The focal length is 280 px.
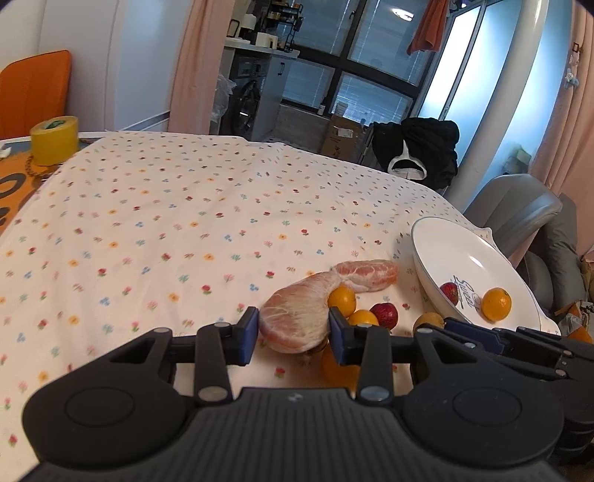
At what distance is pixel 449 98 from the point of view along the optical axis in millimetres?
1483

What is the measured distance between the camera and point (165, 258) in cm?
20.5

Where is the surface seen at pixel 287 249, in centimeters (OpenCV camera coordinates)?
(-0.6, 0.1, 25.7)

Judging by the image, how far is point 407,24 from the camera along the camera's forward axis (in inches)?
70.81

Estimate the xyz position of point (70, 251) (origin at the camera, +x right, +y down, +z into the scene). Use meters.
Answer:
(-0.179, 0.003, 0.168)

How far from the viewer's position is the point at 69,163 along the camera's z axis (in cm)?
23.9

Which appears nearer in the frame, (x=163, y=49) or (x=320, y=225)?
(x=320, y=225)

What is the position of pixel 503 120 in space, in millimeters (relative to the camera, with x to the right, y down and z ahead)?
(964, -586, 893)

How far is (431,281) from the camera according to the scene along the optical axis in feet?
0.71

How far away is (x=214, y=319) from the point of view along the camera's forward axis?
17.9cm

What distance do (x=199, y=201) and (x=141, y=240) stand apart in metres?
0.08

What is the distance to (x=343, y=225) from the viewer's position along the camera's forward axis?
0.30 meters

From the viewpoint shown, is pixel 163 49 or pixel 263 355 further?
pixel 163 49

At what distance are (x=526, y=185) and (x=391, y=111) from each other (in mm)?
1893

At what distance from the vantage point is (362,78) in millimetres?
2264

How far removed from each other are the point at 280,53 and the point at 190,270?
224.8 cm

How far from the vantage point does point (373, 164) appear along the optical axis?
1195mm

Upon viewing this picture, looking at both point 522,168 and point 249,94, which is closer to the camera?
point 522,168

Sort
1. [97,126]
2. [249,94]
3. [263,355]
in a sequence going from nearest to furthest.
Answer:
[263,355] < [97,126] < [249,94]

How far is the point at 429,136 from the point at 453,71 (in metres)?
1.03

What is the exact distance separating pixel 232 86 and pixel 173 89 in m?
0.41

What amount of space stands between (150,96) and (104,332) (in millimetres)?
961

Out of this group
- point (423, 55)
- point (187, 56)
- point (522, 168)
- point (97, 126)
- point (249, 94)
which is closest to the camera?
point (97, 126)
